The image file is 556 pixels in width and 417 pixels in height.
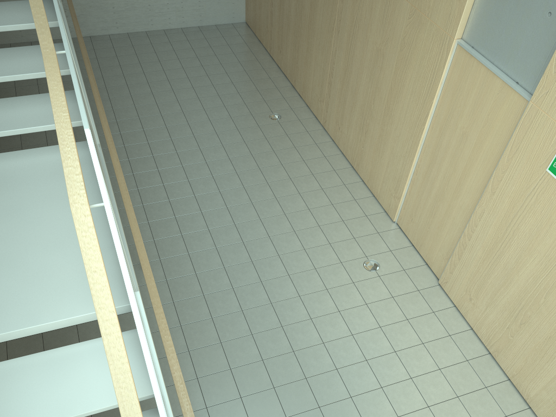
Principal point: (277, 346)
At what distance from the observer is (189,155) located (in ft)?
20.6

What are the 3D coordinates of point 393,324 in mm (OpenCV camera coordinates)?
(1201, -225, 4800)

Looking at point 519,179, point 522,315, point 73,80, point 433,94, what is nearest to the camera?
point 73,80

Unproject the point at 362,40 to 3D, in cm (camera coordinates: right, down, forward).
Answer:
(98, -354, 534)

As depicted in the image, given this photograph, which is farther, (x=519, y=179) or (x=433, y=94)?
(x=433, y=94)

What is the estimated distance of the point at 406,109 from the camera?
16.1 feet

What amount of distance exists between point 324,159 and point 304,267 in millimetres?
2115

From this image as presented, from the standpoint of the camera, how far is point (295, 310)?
4.83 metres

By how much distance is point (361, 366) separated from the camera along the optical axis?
14.7 ft

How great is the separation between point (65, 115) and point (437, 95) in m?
3.53

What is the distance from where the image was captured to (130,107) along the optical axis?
270 inches

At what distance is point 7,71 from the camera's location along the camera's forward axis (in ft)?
11.9

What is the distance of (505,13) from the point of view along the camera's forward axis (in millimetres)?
3586

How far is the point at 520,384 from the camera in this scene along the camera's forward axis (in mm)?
4369

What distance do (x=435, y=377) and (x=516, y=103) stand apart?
2.39 metres

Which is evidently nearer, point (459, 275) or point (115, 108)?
point (459, 275)

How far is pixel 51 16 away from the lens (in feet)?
12.7

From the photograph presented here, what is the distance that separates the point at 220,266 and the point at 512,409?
330 centimetres

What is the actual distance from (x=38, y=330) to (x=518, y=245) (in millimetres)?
3765

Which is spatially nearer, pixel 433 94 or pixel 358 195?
pixel 433 94

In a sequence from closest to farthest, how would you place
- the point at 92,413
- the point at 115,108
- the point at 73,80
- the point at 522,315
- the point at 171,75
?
the point at 73,80 → the point at 92,413 → the point at 522,315 → the point at 115,108 → the point at 171,75

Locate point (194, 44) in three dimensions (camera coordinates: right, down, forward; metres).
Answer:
(-1.48, -5.32, 8.11)

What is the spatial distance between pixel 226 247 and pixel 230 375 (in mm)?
1705
